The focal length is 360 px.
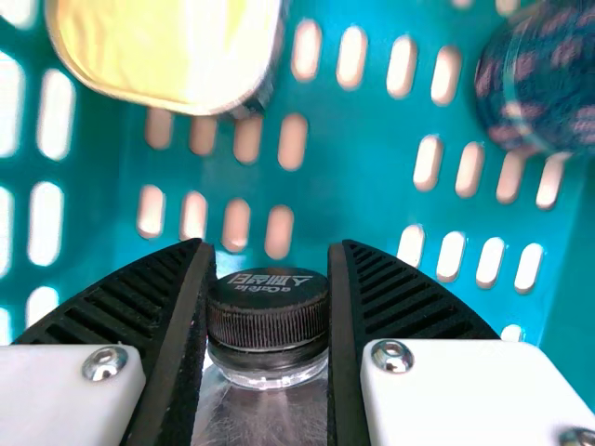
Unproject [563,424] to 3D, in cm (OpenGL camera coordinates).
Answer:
(4.0, -3.1, -5.4)

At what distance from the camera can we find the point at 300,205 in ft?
0.486

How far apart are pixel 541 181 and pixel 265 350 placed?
132mm

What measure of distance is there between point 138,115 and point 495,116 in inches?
5.24

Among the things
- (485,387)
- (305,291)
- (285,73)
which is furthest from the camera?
(285,73)

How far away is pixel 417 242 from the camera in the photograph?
15.2 cm

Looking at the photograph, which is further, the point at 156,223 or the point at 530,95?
the point at 156,223

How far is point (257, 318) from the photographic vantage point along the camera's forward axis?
10.1 centimetres

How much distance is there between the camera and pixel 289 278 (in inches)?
4.71

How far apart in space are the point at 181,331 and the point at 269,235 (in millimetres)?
71

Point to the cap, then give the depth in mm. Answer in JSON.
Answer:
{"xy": [269, 295], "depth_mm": 108}

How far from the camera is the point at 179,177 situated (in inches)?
5.66

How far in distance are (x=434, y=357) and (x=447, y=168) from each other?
0.329ft

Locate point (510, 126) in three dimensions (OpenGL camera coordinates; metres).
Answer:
(0.075, 0.032, -0.126)

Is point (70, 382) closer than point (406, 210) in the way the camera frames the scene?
Yes

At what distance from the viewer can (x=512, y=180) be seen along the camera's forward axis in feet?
0.491

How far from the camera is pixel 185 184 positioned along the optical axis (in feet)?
0.474

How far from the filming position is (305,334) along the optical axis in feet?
0.340
